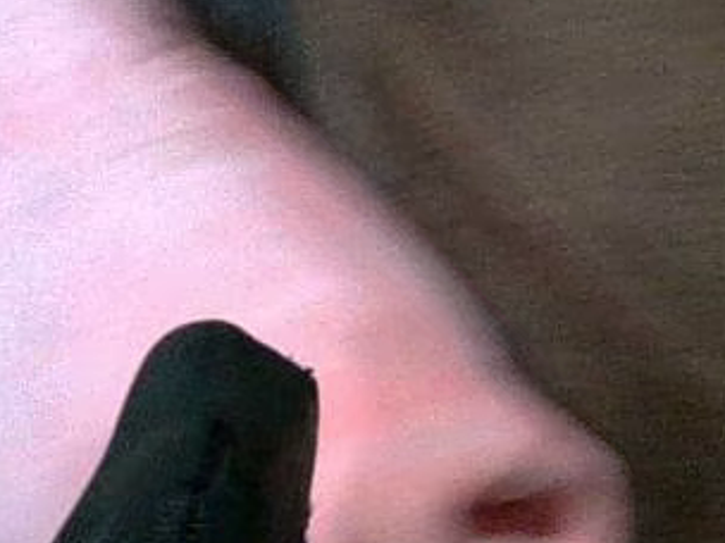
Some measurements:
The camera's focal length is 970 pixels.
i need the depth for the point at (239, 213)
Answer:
18.4 centimeters
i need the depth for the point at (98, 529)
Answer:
6.9 centimeters
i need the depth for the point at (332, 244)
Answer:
17.8 centimeters
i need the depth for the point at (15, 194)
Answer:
19.7 centimeters
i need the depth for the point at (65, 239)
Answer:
18.5 centimeters
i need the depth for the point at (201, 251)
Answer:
17.7 centimeters
